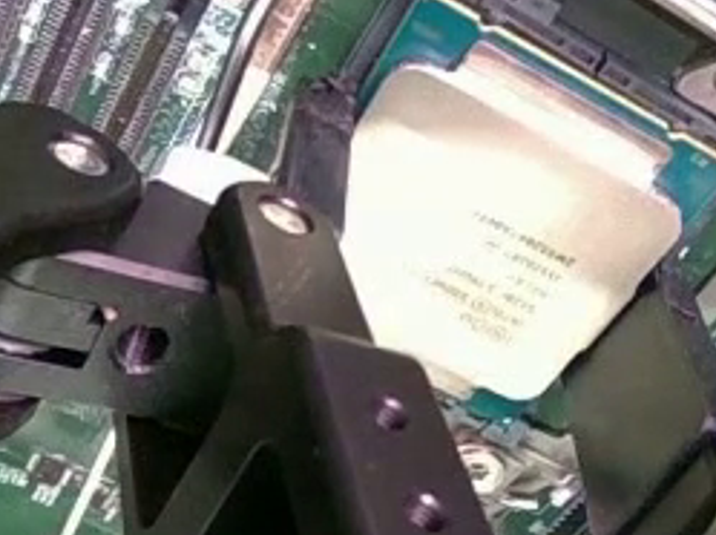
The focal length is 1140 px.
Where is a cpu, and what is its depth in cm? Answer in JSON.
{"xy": [496, 251], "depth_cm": 15.0}
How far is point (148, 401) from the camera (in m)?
0.111
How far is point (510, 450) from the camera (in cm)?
17.4
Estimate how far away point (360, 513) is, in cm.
7.6
